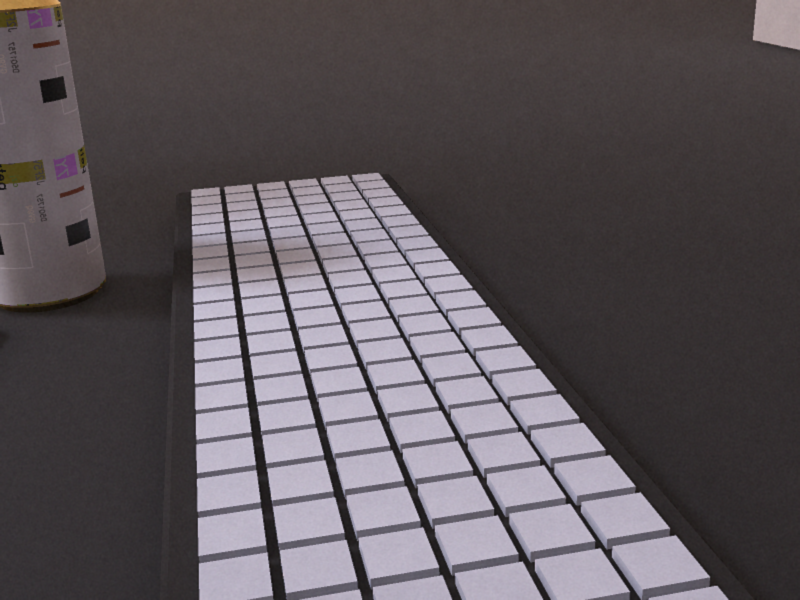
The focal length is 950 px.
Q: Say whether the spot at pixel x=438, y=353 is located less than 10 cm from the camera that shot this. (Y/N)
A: N
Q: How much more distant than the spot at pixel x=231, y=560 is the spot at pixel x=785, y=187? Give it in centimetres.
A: about 34.3 cm
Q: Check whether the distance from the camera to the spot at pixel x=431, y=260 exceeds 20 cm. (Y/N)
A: Y
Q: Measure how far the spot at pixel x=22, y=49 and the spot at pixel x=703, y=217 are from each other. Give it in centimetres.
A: about 35.0 cm
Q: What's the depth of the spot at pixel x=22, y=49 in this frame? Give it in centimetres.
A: about 38.4 cm
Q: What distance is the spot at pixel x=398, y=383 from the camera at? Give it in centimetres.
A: about 30.5 cm
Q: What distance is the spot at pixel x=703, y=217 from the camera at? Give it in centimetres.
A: about 51.6 cm
